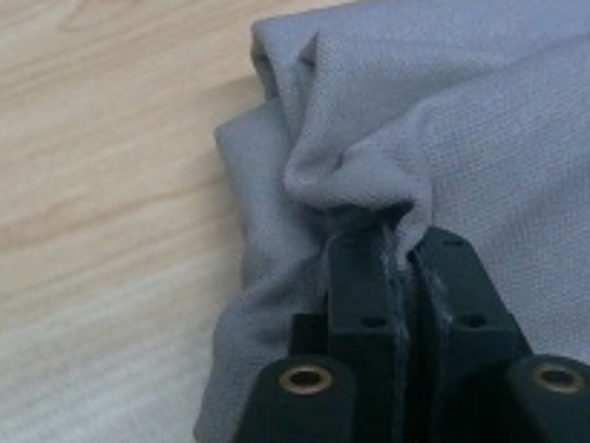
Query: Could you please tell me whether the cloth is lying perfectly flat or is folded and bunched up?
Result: The cloth is folded and bunched up.
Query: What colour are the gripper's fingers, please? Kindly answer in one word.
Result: Black
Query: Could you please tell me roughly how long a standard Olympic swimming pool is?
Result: A standard Olympic swimming pool is 50 metres long.
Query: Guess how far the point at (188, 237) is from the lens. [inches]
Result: About 5.1 inches.
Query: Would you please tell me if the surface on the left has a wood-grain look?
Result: Yes, it does.
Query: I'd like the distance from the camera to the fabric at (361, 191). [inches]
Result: About 3.9 inches.
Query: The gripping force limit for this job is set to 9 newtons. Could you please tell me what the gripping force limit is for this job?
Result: The gripping force limit is 9 newtons.
